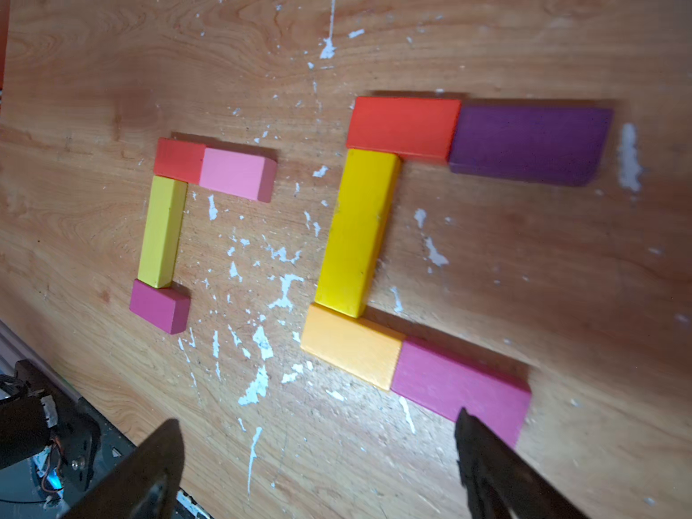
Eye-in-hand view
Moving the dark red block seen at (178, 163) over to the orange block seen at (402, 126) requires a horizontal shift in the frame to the right.
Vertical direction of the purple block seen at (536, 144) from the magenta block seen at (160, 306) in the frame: up
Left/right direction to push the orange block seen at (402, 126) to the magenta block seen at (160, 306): left.
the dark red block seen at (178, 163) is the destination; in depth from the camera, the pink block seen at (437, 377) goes farther
